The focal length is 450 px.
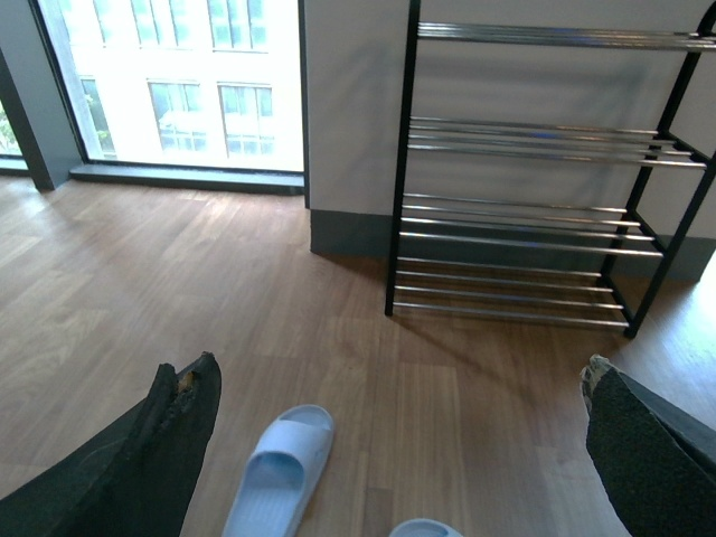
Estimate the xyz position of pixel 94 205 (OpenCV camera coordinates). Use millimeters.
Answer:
(-768, -204, 1293)

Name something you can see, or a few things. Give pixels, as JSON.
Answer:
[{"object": "rack", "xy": [537, 224]}, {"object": "large window", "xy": [191, 78]}]

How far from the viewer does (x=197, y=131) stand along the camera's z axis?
1.525m

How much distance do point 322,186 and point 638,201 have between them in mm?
659

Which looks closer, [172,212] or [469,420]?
[469,420]

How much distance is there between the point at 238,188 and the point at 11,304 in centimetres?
68.3

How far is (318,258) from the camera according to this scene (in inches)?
41.35

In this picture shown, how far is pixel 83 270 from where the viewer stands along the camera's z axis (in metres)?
1.003

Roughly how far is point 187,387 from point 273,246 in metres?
1.032

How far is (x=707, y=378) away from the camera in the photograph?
2.459ft

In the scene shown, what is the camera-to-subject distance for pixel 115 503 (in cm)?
6.3

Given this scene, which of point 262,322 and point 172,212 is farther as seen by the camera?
point 172,212

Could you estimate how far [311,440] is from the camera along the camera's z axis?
0.599 metres

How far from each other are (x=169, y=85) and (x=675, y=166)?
1.412 m

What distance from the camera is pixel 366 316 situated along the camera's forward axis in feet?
2.862

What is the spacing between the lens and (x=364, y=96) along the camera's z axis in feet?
2.821

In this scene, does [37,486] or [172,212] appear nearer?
[37,486]

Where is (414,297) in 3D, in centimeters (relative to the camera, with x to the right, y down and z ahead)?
(11.7, 4.5, 92.4)
